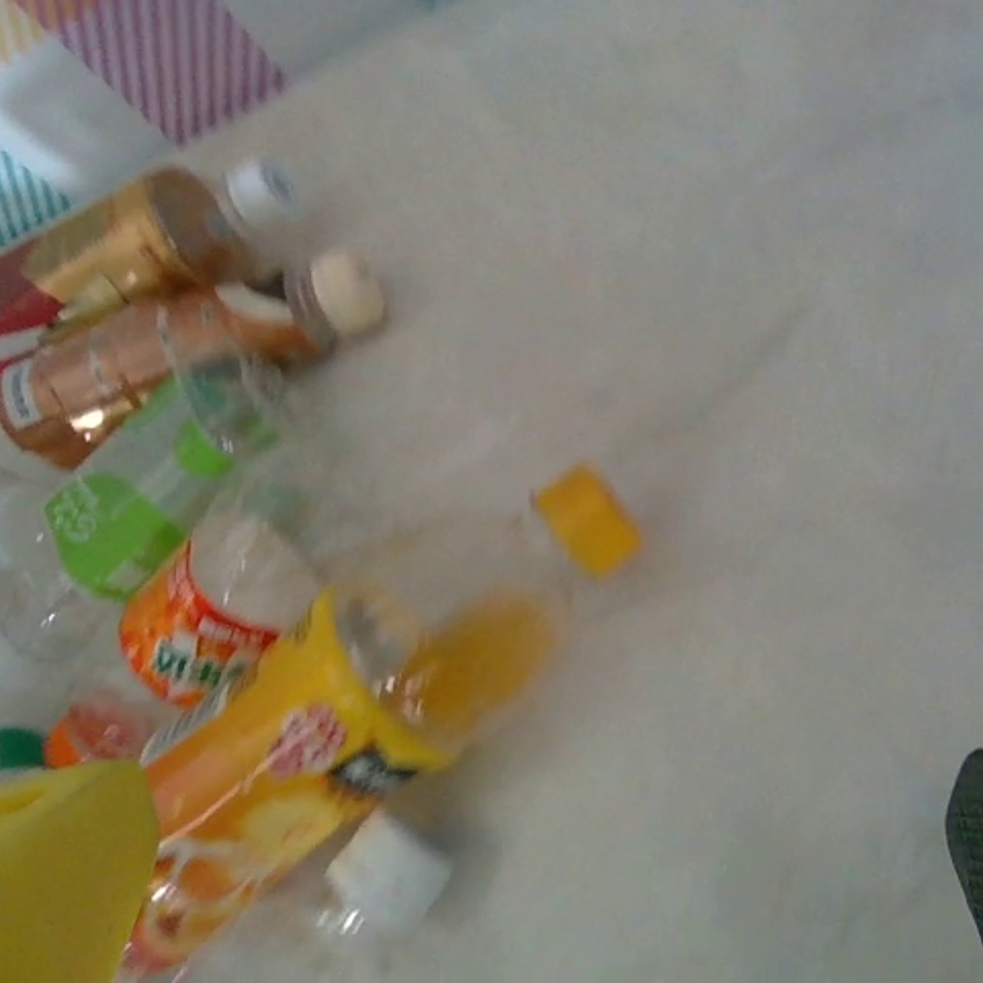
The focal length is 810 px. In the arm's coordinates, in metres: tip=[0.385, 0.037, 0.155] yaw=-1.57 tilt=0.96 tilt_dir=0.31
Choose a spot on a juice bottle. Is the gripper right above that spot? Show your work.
Juice bottle: pixel (367, 717)
Spot straight below the gripper: (769, 837)
Offset right in the picture ≈ -0.090 m
Offset up in the picture ≈ 0.029 m
Picture right, in the arm's axes = (cos(yaw), sin(yaw)) = (cos(-1.57), sin(-1.57)) = (0.001, -1.000)
Picture up, in the arm's axes = (-sin(yaw), cos(yaw)) = (1.000, 0.001)
Move = offset right × picture right + offset up × picture up = -0.090 × (0.001, -1.000) + 0.029 × (1.000, 0.001) = (0.029, 0.090) m
New position = tip + move = (0.385, 0.037) + (0.029, 0.090) = (0.414, 0.127) m
Length of the move = √(0.029² + 0.090²) = 0.095 m
Lined up (within 0.02 m)? 0.095 ≥ 0.02, so no
